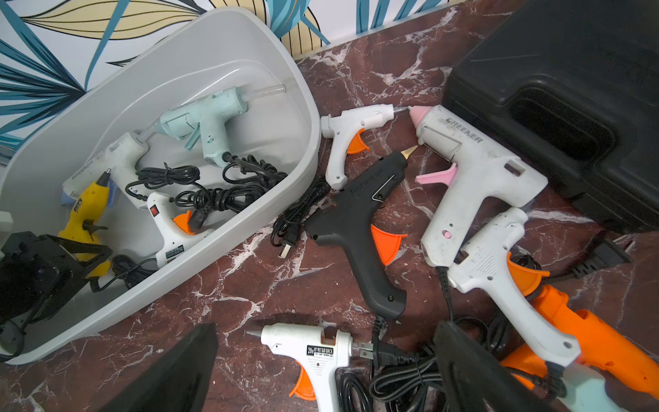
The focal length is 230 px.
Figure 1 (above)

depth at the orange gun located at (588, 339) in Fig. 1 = 0.204 m
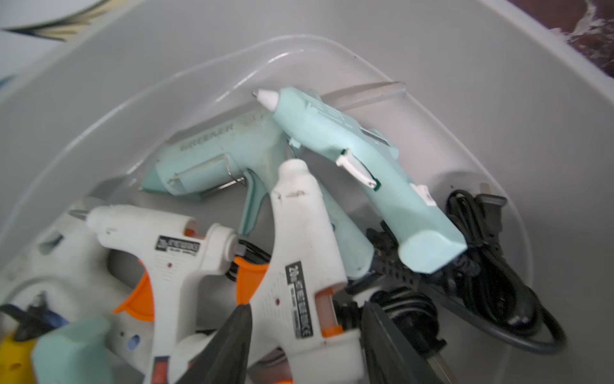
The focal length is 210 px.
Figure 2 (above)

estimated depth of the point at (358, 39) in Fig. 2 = 0.192 m
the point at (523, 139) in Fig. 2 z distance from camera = 0.140 m
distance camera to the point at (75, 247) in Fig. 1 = 0.305 m
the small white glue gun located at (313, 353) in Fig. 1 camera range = 0.252 m
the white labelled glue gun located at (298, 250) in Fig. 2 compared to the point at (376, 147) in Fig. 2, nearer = the white labelled glue gun located at (298, 250) in Fig. 2
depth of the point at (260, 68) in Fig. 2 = 0.212 m
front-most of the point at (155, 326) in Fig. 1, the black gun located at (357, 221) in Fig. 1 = the black gun located at (357, 221) in Fig. 1
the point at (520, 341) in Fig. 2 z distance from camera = 0.099 m
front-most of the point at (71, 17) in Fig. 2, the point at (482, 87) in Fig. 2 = the point at (482, 87) in Fig. 2
